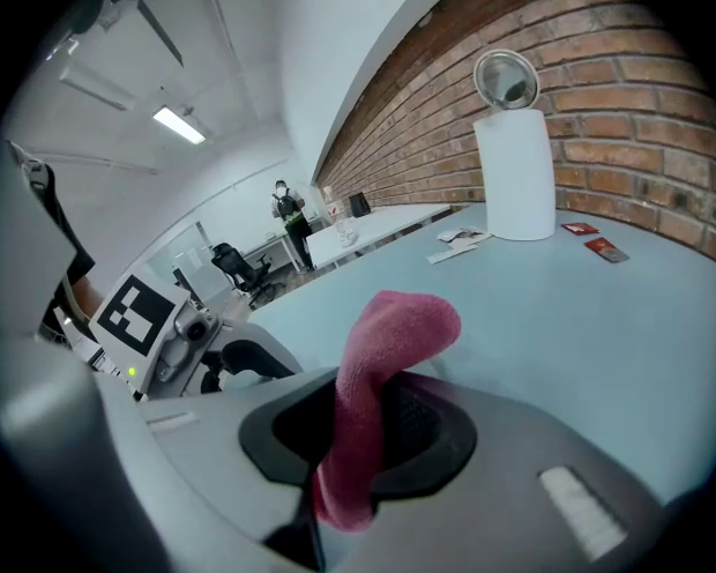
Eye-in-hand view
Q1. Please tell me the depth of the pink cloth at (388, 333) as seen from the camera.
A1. 9.5 centimeters.

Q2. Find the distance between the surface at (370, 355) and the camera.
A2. 9.1 centimeters.

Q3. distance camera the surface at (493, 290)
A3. 17.7 centimeters.

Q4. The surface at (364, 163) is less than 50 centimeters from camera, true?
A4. No.

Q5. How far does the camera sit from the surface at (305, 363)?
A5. 19.8 centimeters.

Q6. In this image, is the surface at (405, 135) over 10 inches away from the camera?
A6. Yes.

